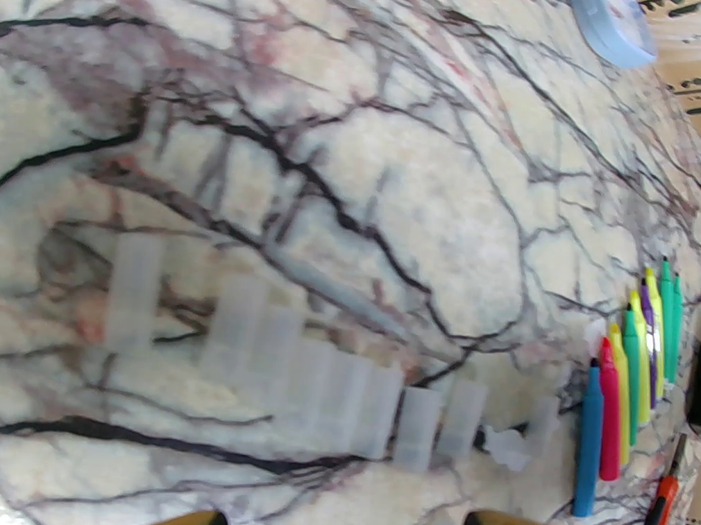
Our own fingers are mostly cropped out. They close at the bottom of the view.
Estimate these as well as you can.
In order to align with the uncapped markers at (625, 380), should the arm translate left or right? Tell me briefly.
Right.
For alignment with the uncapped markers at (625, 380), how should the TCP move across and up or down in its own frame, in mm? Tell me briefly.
The gripper should go 217 mm right and 100 mm down.
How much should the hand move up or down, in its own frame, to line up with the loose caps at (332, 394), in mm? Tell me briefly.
It's 28 mm down.
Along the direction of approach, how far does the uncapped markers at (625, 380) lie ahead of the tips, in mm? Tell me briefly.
The uncapped markers at (625, 380): 163 mm.
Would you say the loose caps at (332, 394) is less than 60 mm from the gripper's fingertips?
no
